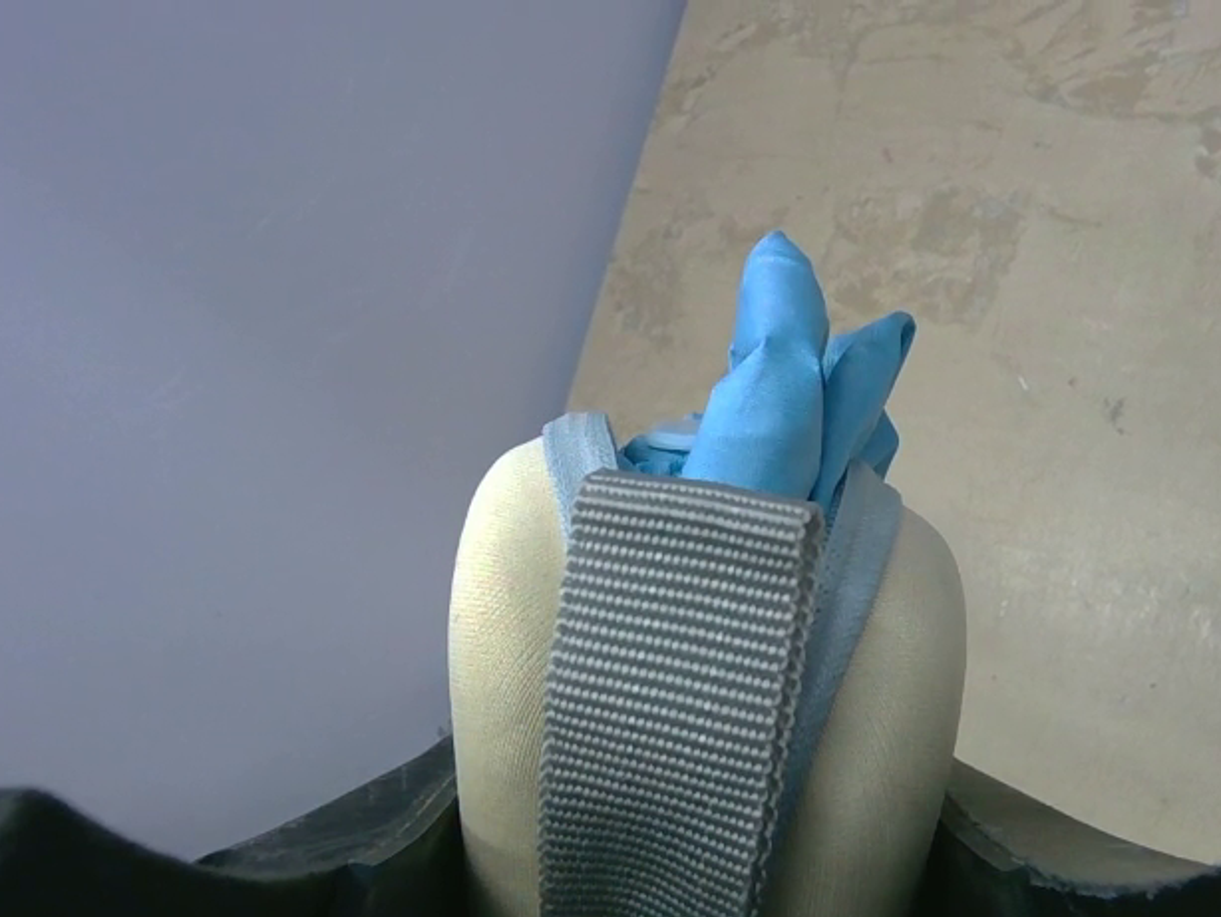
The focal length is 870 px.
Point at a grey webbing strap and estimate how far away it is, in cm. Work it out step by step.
Pixel: (691, 567)
Edge pixels: (547, 704), (788, 741)
Size in pixels = √((788 − 547)² + (741 − 704)²) = 244 px
Actual size ≈ 2.3 cm
Distance = focal length × actual size / size in pixels = 870 × 2.3 / 244 = 8.2 cm
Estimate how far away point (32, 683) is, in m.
0.584
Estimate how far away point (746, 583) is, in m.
0.079
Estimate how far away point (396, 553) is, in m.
0.727
